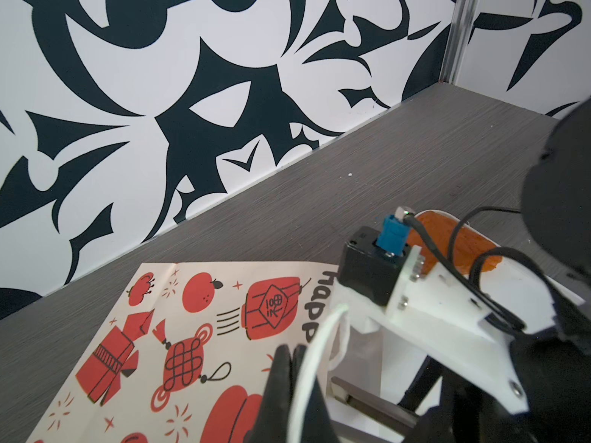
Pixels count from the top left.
What's the planar correction from the current tool axis to the paper bag at pixel x=153, y=392 in meters? 0.165 to the left, 0.232 down
The paper bag at pixel x=153, y=392 — depth in meters? Number only. 0.310
